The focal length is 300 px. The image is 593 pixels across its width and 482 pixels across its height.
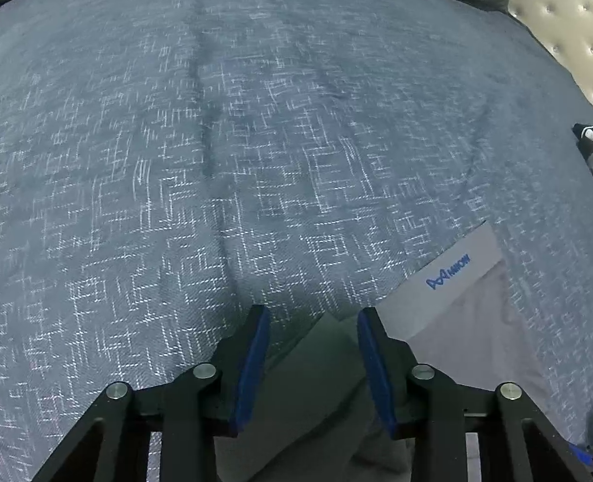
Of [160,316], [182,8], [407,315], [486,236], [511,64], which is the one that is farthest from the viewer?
[511,64]

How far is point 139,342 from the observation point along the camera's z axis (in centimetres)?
13.2

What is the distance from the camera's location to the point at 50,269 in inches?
5.24

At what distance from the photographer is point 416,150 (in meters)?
0.23

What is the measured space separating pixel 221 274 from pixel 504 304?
0.650 feet

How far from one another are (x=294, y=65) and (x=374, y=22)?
20.1 cm

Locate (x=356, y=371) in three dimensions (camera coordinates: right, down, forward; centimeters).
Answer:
(3.1, 6.9, 14.7)

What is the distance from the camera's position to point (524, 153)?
0.28 meters

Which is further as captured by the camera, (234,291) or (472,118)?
(472,118)

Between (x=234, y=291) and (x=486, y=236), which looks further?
(x=486, y=236)

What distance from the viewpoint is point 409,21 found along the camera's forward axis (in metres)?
0.37

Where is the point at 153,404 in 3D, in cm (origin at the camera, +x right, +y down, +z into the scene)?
(-4.0, 4.5, 6.9)

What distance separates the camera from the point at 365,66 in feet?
0.89

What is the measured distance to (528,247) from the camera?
216mm

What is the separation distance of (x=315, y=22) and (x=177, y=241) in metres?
0.31

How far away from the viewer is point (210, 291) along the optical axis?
0.498 feet

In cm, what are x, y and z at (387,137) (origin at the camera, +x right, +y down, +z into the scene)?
(7.3, -8.3, 22.8)

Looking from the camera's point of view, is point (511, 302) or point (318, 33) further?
point (318, 33)

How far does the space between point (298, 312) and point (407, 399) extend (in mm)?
93

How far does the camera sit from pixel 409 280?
0.583 ft

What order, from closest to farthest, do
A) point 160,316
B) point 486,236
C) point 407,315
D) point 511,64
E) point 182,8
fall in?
1. point 160,316
2. point 407,315
3. point 486,236
4. point 182,8
5. point 511,64

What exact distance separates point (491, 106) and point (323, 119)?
0.26 m

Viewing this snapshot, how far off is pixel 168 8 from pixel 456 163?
364 millimetres
